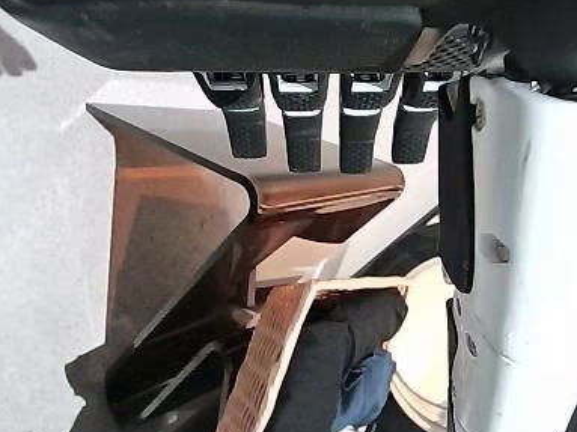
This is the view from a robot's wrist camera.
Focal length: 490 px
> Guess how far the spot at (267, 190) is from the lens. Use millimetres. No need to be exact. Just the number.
456
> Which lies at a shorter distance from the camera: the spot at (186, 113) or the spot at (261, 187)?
spot at (261, 187)
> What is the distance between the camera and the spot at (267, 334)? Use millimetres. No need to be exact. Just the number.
498
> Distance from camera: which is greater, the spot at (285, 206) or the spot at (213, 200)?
spot at (213, 200)
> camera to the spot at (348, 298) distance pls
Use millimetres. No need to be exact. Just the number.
532
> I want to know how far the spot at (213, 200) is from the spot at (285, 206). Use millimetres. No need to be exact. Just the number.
372
